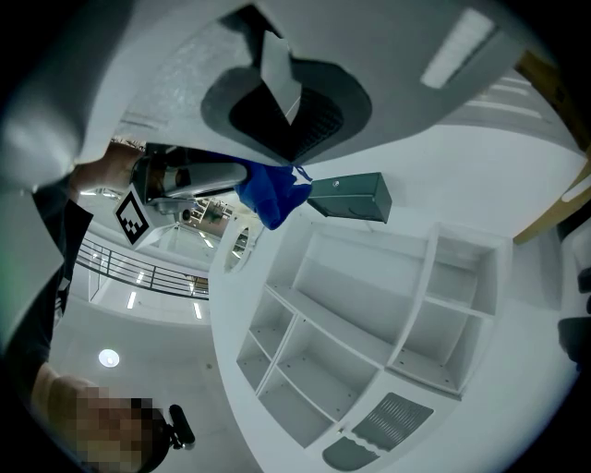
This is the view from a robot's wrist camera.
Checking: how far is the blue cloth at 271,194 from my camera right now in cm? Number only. 15
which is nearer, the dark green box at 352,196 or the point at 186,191 point at 186,191
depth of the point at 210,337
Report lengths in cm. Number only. 344
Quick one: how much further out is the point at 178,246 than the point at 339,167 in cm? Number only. 314
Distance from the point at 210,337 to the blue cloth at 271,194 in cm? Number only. 534
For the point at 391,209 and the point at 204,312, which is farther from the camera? point at 204,312
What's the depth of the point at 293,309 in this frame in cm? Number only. 60
